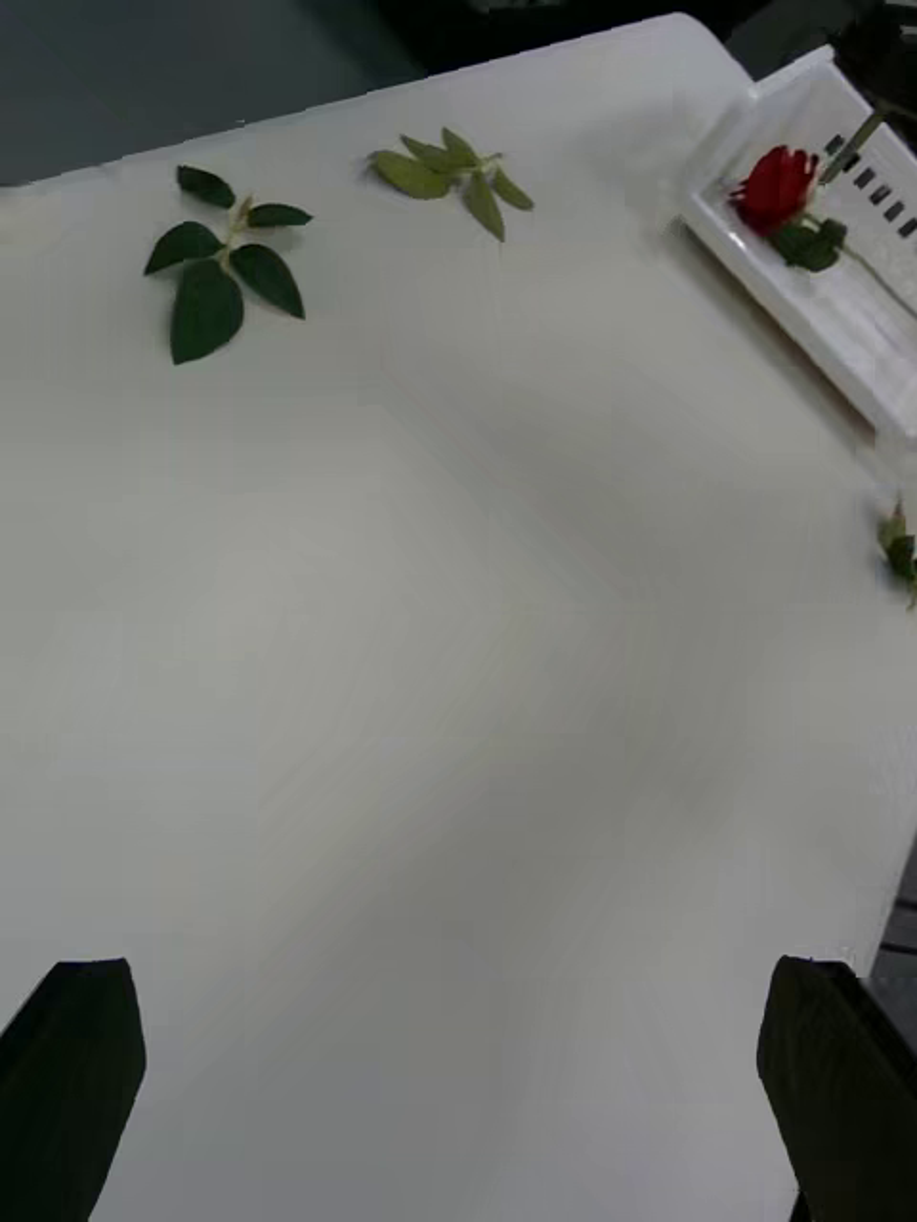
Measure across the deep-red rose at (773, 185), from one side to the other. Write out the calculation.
True size ≈ 6.3 cm
Edge pixels: (753, 170), (801, 207)
Apparent size = √((801 − 753)² + (207 − 170)²) = 61 px
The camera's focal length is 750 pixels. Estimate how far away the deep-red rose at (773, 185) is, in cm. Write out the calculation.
Distance = focal length × true size ÷ apparent size = 750 × 6.3 ÷ 61 = 77.5 cm
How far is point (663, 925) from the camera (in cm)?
44.0
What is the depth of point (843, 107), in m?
0.800
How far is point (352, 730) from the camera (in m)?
0.400
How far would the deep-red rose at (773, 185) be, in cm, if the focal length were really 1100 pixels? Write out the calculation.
Distance = focal length × true size ÷ apparent size = 1100 × 6.3 ÷ 61 = 113.6 cm
